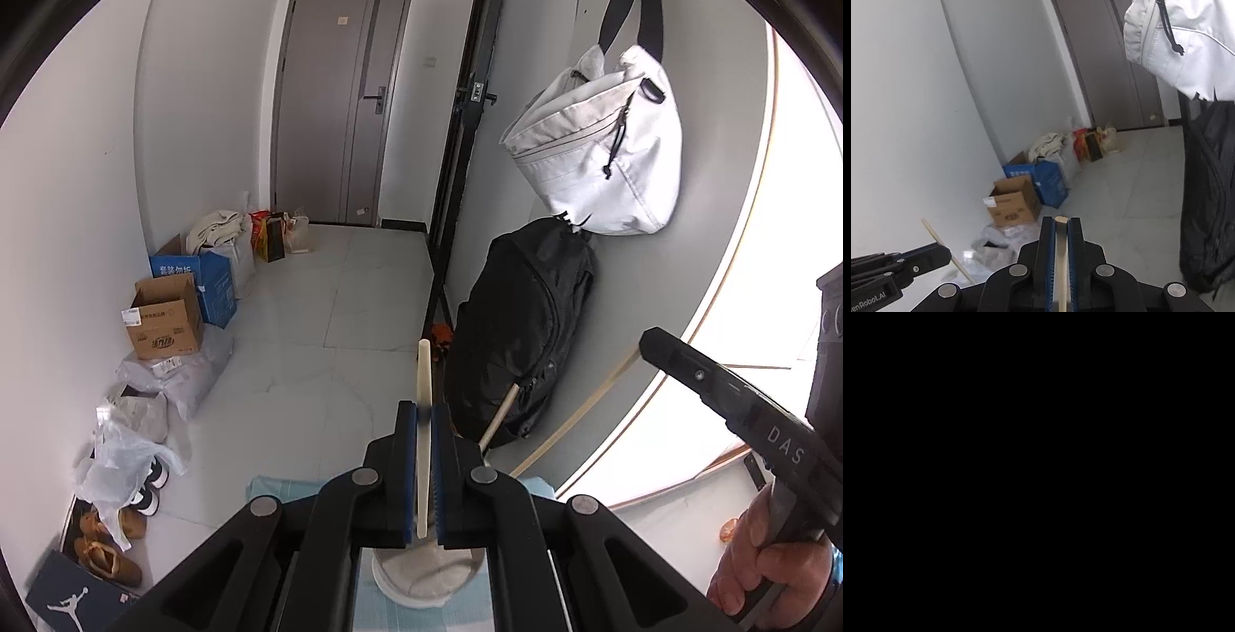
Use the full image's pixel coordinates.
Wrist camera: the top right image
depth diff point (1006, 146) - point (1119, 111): -0.82 m
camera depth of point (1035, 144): 1.67 m
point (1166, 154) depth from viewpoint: 1.68 m
